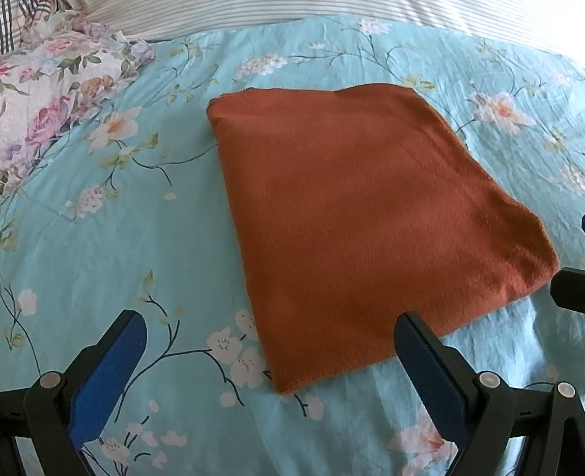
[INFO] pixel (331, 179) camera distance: 24.9 cm
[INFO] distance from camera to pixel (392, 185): 24.5 cm
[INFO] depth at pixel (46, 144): 37.6 cm
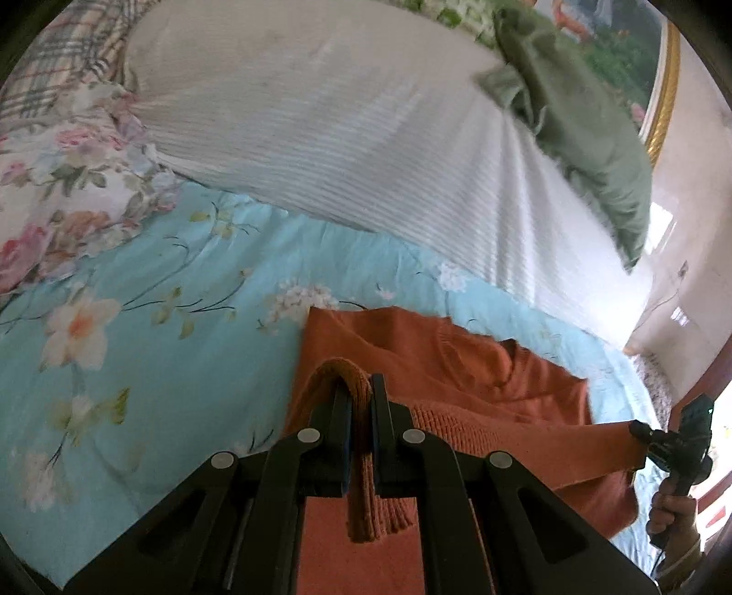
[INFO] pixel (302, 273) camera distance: 31.4 cm
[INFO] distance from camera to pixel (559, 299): 50.2 cm
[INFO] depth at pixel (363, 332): 28.6 cm
